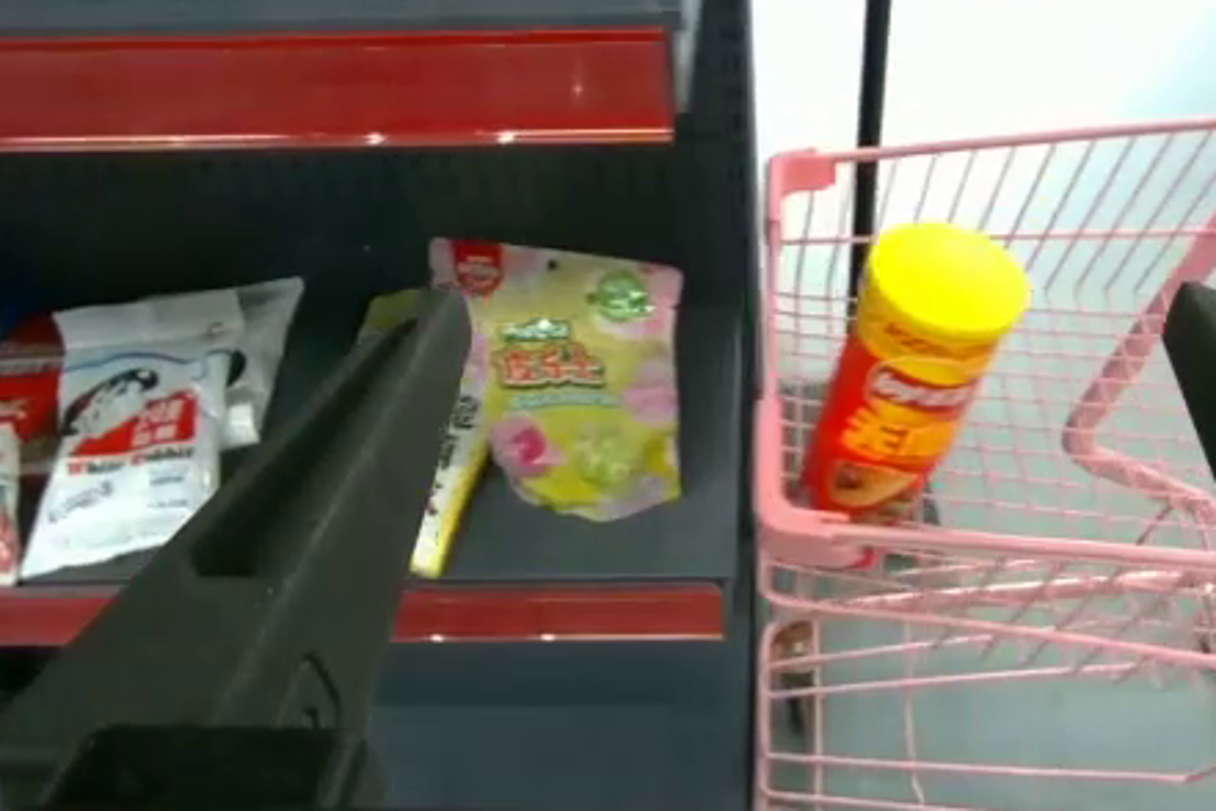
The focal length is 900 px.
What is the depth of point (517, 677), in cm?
100.2
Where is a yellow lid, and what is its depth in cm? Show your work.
Pixel: (947, 277)
Edge pixels: (870, 263), (1029, 298)
Size in pixels = √((1029 - 870)² + (298 - 263)²) = 163 px
Real size ≈ 7.0 cm
Distance = focal length · real size / size in pixels = 900 · 7.0 / 163 = 38.7 cm
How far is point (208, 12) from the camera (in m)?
0.331
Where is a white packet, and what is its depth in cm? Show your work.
Pixel: (150, 348)
Edge pixels: (60, 424), (219, 446)
Size in pixels = √((219 - 60)² + (446 - 424)²) = 161 px
Real size ≈ 12.5 cm
Distance = focal length · real size / size in pixels = 900 · 12.5 / 161 = 69.9 cm
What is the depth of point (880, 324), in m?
0.394
